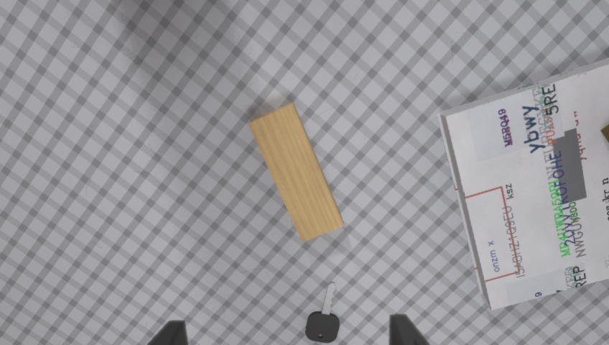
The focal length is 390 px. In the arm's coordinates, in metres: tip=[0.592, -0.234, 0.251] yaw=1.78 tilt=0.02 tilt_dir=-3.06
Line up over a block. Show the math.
Block: at (296, 172)
Where the gripper would land: (298, 188)
Offset right in the picture ≈ 0.000 m
Offset up in the picture ≈ 0.012 m
Picture right, in the arm's axes = (cos(yaw), sin(yaw)) = (cos(1.78), sin(1.78)) = (-0.208, 0.978)
Picture up, in the arm's axes = (-sin(yaw), cos(yaw)) = (-0.978, -0.208)
Move = offset right · picture right + offset up · picture up = 0.000 · (-0.208, 0.978) + 0.012 · (-0.978, -0.208) = (-0.012, -0.002) m
Target = tip + move = (0.592, -0.234) + (-0.012, -0.002) = (0.580, -0.236) m
Length of the move = √((-0.012)² + (-0.002)²) = 0.012 m
Lined up already (within 0.02 m)? 0.012 < 0.02, so yes
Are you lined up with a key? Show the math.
Key: at (323, 320)
Where the gripper would land: (298, 188)
Offset right in the picture ≈ 0.014 m
Offset up in the picture ≈ -0.121 m
Picture right, in the arm's axes = (cos(yaw), sin(yaw)) = (cos(1.78), sin(1.78)) = (-0.208, 0.978)
Picture up, in the arm's axes = (-sin(yaw), cos(yaw)) = (-0.978, -0.208)
Move = offset right · picture right + offset up · picture up = 0.014 · (-0.208, 0.978) + (-0.121) · (-0.978, -0.208) = (0.115, 0.039) m
Target = tip + move = (0.592, -0.234) + (0.115, 0.039) = (0.707, -0.195) m
Length of the move = √(0.115² + 0.039²) = 0.121 m
Lined up (within 0.02 m)? 0.121 ≥ 0.02, so no
